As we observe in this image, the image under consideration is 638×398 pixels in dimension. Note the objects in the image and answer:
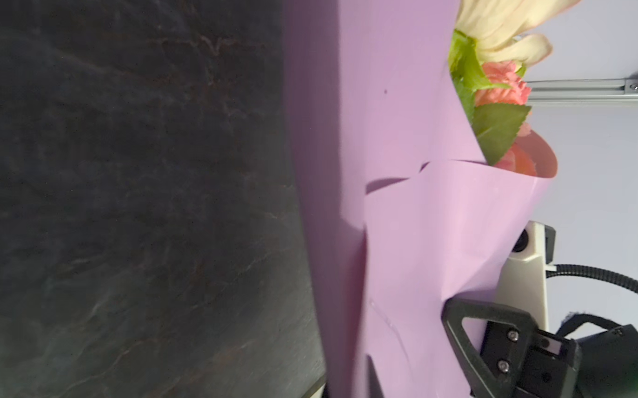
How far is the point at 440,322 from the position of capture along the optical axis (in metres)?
0.188

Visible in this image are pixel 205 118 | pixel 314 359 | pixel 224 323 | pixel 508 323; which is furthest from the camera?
pixel 314 359

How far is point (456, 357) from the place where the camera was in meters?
0.203

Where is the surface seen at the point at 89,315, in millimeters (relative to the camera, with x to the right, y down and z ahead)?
(-86, 41, 128)

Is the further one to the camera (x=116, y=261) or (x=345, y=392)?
(x=116, y=261)

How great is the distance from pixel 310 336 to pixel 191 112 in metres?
0.202

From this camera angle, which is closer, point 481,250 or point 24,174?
point 24,174

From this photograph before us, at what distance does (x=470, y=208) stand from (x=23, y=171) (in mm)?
190

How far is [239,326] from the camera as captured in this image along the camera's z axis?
19.8 centimetres

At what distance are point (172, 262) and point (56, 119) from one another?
70 millimetres

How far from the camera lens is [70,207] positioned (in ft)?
0.388

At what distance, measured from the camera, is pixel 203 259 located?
0.553 feet

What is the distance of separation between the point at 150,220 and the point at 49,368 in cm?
5.7

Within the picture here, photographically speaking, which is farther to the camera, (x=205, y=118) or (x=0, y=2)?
(x=205, y=118)

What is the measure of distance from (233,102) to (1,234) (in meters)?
0.102

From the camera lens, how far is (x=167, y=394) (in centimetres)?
16.1

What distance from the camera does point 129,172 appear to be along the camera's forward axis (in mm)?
133

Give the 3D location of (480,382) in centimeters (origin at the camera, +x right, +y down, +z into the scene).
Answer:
(10.8, 11.5, 20.1)

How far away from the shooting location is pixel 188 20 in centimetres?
14.5

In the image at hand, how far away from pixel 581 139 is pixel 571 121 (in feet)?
0.133

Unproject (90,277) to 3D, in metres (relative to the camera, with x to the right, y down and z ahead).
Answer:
(-0.085, 0.027, 0.126)

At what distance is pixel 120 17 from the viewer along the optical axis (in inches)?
4.88

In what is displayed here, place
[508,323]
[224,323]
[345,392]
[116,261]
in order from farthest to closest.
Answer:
[508,323] → [224,323] → [116,261] → [345,392]
